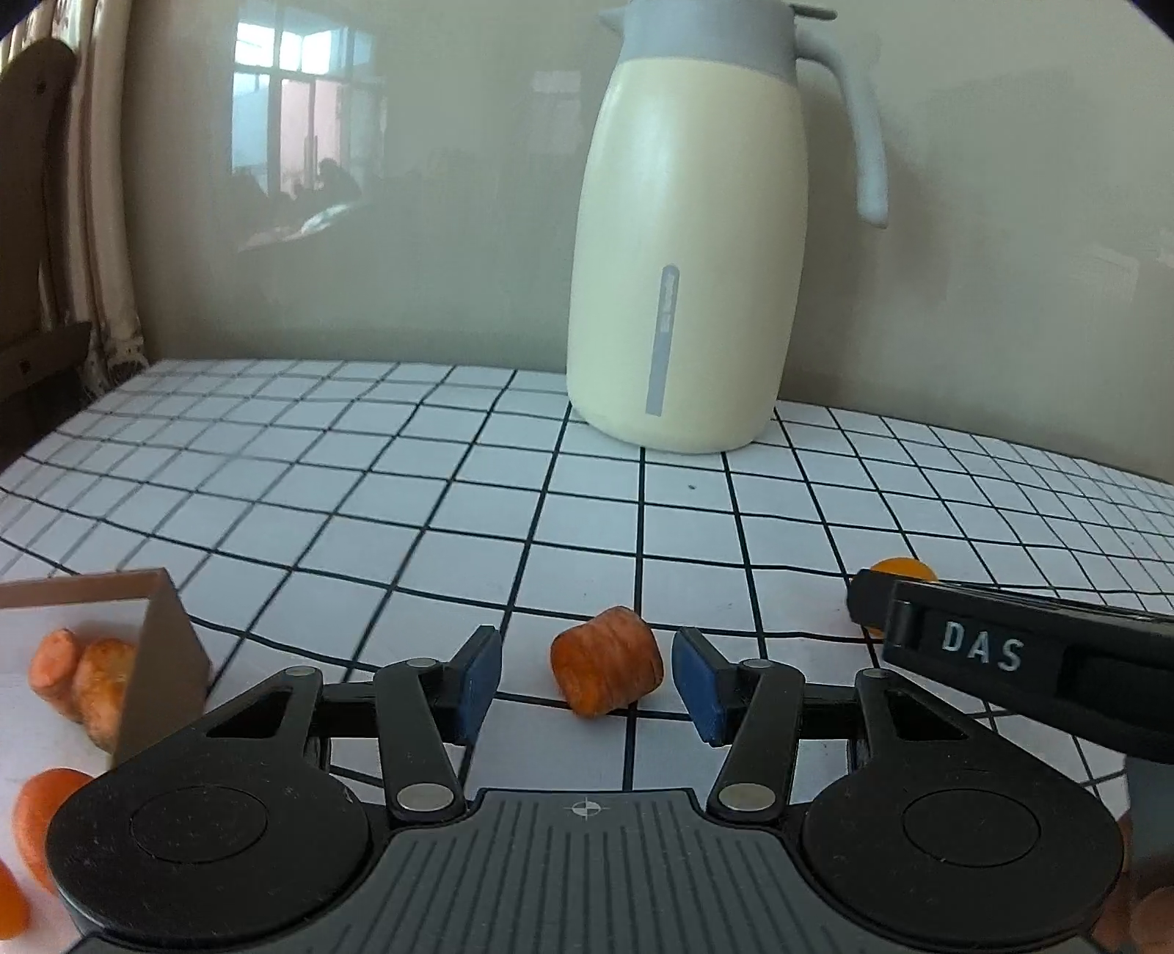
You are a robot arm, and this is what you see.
<question>Tell me if the orange carrot chunk is wider than 1 centimeter.</question>
<answer>yes</answer>
<question>distance from the white box at (158,646) to the orange carrot chunk at (608,668)? Reply in plain English.</question>
<answer>Measured point to point, the white box and the orange carrot chunk are 13.0 centimeters apart.</answer>
